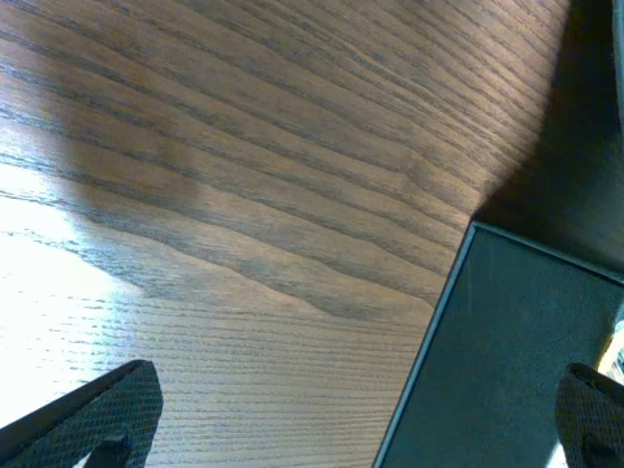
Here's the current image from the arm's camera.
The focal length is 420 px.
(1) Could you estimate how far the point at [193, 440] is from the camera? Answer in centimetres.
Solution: roughly 18.5 cm
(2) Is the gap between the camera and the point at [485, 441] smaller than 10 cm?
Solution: no
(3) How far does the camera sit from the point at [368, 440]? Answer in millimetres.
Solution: roughly 230 mm
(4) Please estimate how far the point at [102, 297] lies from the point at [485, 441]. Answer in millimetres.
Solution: roughly 169 mm
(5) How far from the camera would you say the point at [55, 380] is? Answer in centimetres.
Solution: roughly 15.5 cm
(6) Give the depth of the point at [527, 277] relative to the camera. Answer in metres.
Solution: roughly 0.167 m
